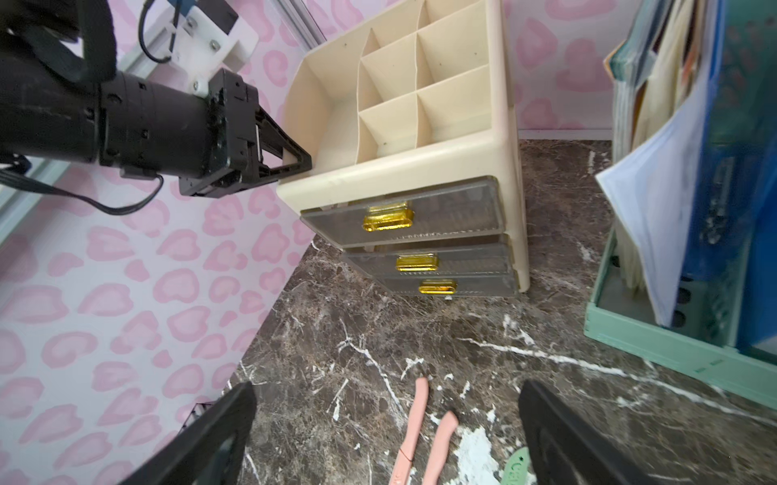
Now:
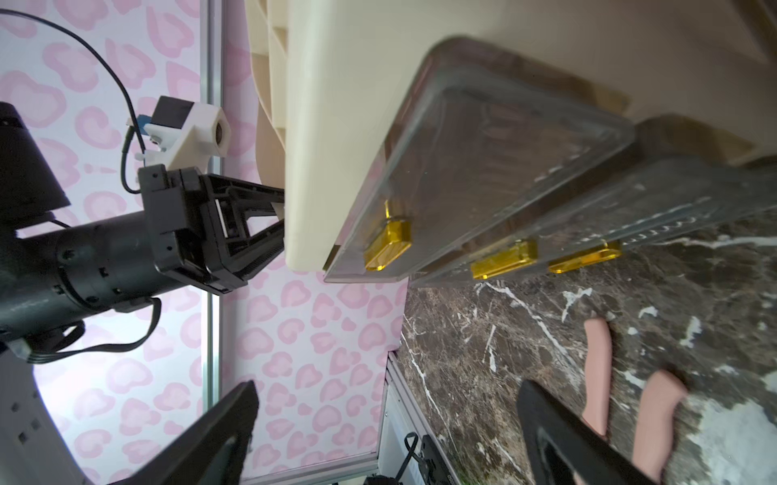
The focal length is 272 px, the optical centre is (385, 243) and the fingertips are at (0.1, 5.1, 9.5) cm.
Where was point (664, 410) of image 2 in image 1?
[446, 437]
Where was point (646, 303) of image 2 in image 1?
[449, 371]
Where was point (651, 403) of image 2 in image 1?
[441, 433]
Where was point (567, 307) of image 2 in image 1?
[406, 369]
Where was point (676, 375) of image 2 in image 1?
[455, 414]
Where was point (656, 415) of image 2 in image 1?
[442, 441]
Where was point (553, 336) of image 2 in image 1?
[392, 390]
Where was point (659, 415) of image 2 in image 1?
[443, 441]
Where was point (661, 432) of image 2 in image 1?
[442, 452]
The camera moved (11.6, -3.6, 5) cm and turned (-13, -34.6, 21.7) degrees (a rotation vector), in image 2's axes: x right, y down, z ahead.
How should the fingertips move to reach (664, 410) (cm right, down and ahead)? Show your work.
Match in image 1: (446, 437)
Lens distortion: small, but non-square pixels can throw off triangulation
Depth by eye ≈ 18.7 cm
Right of the camera ≈ 19.2 cm
Down from the camera ≈ 10.7 cm
Offset = (right, down, depth) − fingertips = (19.2, 10.7, 18.7) − (0.1, 5.1, 9.5) = (19.1, 5.6, 9.2) cm
Would the fingertips close on that exact spot? no
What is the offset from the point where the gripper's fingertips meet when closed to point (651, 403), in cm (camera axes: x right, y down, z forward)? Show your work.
Match in image 1: (441, 433)
Lens distortion: small, but non-square pixels can throw off triangulation
Depth by eye ≈ 19.2 cm
Right of the camera ≈ 18.9 cm
Down from the camera ≈ 10.6 cm
Offset = (right, down, depth) − fingertips = (18.9, 10.6, 19.2) − (0.1, 5.1, 9.5) = (18.8, 5.5, 9.7) cm
Would the fingertips close on that exact spot? no
